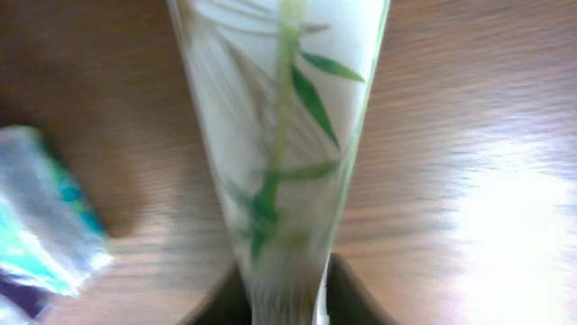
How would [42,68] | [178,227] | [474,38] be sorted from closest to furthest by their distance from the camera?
[474,38] < [42,68] < [178,227]

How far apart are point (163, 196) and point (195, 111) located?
0.155ft

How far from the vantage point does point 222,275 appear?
0.499 feet

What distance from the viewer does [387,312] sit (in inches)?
5.62

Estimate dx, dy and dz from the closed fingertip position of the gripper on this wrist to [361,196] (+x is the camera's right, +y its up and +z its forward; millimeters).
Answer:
(30, 21, 20)

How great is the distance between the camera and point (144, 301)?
17.7 centimetres

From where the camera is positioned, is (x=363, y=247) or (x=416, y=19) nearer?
(x=416, y=19)

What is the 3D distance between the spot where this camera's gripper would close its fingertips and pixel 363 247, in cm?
4.7

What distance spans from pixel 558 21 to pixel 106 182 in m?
0.174

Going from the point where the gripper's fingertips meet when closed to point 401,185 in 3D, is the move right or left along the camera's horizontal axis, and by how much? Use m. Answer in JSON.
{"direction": "right", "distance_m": 0.044}

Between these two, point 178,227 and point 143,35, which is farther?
point 178,227

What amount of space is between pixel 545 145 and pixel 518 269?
0.055 metres

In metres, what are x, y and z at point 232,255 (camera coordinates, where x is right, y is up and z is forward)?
(-0.026, -0.046, 0.143)

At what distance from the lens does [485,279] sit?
0.123 metres

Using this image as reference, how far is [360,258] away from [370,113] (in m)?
0.067

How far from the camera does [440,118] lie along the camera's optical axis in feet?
0.315

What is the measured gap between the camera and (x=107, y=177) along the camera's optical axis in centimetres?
13.4

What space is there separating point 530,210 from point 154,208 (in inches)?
6.10

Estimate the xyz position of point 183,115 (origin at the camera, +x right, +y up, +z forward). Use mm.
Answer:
(-39, 18, 112)

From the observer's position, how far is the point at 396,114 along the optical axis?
9.8 cm

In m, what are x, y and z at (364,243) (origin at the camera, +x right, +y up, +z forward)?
(0.034, -0.035, 0.126)

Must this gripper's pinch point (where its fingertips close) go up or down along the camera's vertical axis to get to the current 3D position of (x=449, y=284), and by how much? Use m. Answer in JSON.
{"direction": "down", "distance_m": 0.019}

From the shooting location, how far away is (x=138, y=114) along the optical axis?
116 millimetres

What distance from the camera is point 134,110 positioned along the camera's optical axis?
0.115m

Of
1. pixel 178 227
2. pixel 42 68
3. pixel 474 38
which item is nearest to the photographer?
pixel 474 38

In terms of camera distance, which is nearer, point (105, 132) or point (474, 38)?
point (474, 38)
